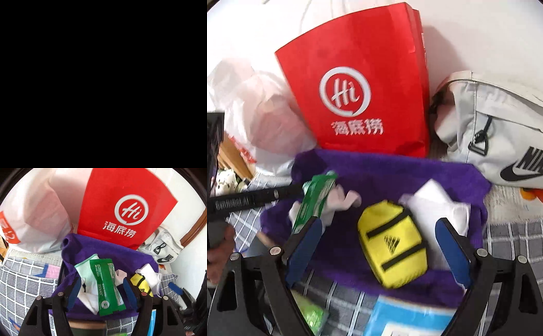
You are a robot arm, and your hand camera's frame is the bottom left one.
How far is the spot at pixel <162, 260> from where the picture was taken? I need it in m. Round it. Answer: ~0.31 m
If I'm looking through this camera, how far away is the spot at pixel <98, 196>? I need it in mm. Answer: ~127 mm
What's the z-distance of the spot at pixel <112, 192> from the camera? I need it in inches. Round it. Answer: ~5 in
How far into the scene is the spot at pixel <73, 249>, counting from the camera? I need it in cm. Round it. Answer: ~19 cm
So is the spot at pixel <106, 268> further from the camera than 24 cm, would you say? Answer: No
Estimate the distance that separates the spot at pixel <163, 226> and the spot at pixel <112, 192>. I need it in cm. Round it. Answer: ~23 cm
